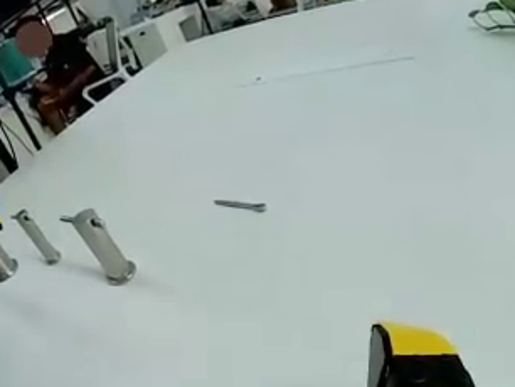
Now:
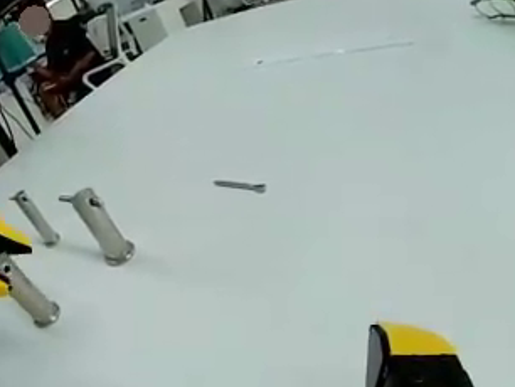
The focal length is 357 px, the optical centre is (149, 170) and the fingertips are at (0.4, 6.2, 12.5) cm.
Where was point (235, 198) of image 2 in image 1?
[234, 217]
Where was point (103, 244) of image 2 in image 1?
[104, 264]
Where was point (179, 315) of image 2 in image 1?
[179, 334]
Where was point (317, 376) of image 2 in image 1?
[315, 386]
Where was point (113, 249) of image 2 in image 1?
[115, 270]
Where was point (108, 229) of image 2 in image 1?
[110, 250]
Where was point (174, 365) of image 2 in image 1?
[173, 382]
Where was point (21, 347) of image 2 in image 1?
[20, 360]
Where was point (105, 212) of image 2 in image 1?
[106, 233]
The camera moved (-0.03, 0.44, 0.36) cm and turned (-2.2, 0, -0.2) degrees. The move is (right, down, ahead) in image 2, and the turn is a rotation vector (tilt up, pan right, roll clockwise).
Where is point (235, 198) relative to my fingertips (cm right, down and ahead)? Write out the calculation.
Match in image 1: (234, 217)
Lens distortion: small
Without the rotation = (234, 217) rotated by (2.2, 0, 0.2) degrees = (233, 203)
Parallax in y = 203 - 198 = 5 px, too small to triangulate
Depth by eye ~ 28.9 cm
Right of the camera = (x - centre x) * depth / focal length = (235 - 149) * 28.9 / 357 = 7.0 cm
Down from the camera = (y - centre y) * depth / focal length = (198 - 170) * 28.9 / 357 = 2.3 cm
Offset = (right, down, depth) - fingertips = (7.0, 2.3, 28.9) - (0.4, 6.2, 12.5) = (6.6, -3.9, 16.4) cm
Is that point where the fingertips would close? no
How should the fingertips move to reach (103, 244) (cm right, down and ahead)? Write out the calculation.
Match in image 1: (104, 264)
Lens distortion: small
Without the rotation = (104, 264) rotated by (2.2, 0, 0.2) degrees = (104, 249)
Parallax in y = 249 - 244 = 5 px, too small to triangulate
Depth by eye ~ 27.5 cm
Right of the camera = (x - centre x) * depth / focal length = (103 - 149) * 27.5 / 357 = -3.5 cm
Down from the camera = (y - centre y) * depth / focal length = (244 - 170) * 27.5 / 357 = 5.7 cm
Offset = (right, down, depth) - fingertips = (-3.5, 5.7, 27.5) - (0.4, 6.2, 12.5) = (-3.9, -0.5, 15.0) cm
Is that point where the fingertips would close? no
